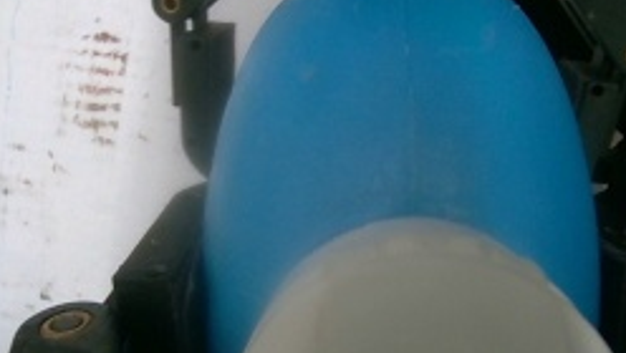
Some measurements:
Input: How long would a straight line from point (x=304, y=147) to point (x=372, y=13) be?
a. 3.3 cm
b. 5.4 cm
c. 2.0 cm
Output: c
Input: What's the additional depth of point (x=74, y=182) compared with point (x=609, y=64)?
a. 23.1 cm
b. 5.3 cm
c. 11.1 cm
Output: a
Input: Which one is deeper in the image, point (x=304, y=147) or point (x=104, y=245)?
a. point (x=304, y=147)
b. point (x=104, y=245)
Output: b
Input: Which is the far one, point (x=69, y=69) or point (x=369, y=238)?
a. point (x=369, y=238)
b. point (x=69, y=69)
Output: b
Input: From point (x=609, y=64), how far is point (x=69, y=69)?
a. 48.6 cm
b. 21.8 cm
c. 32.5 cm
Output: c
